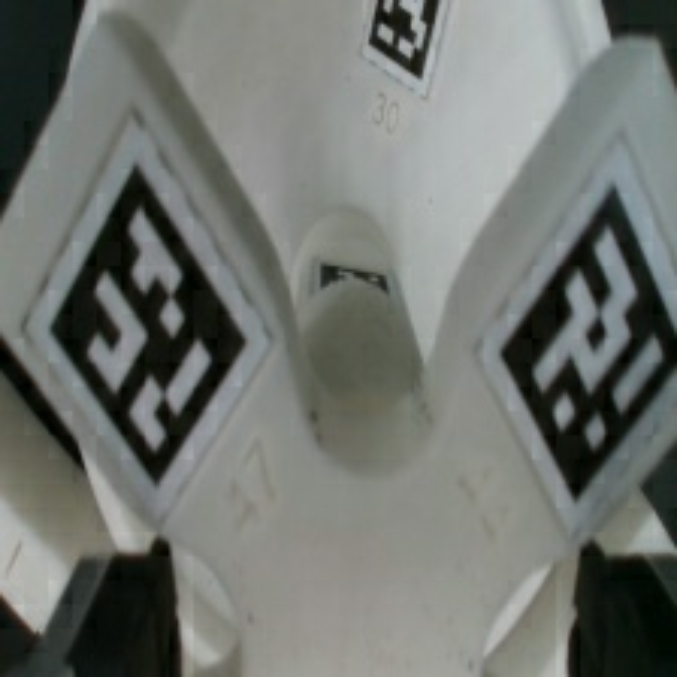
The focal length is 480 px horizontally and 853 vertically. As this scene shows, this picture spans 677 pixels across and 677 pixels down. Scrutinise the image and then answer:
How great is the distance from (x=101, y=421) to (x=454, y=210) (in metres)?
0.139

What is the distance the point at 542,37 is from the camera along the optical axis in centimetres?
16.4

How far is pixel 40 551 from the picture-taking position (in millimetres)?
170

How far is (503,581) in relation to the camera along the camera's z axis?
6.5 centimetres

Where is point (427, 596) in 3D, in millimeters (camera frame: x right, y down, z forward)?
(13, 22, 72)

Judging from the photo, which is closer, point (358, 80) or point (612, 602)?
point (612, 602)

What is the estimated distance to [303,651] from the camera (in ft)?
0.232

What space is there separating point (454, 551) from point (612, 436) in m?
0.022

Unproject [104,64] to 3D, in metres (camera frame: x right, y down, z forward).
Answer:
(-0.026, -0.016, 0.051)

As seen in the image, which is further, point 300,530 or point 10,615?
point 10,615

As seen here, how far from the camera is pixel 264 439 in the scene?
0.061 m

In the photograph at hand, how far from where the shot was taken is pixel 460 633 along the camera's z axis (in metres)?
0.073

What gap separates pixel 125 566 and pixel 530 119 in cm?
15.2

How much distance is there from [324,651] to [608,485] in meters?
0.042

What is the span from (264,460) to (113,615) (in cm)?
2.7

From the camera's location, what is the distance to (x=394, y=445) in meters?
0.065

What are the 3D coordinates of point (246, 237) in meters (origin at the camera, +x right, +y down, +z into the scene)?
(-0.012, -0.007, 0.059)

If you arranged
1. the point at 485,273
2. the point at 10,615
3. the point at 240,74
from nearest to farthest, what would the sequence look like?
1. the point at 485,273
2. the point at 240,74
3. the point at 10,615

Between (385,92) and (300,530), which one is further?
(385,92)

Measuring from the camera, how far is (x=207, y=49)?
16.1 cm

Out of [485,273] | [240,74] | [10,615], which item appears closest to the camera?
[485,273]

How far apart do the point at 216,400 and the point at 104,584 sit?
0.028 m

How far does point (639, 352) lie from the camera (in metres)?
0.065
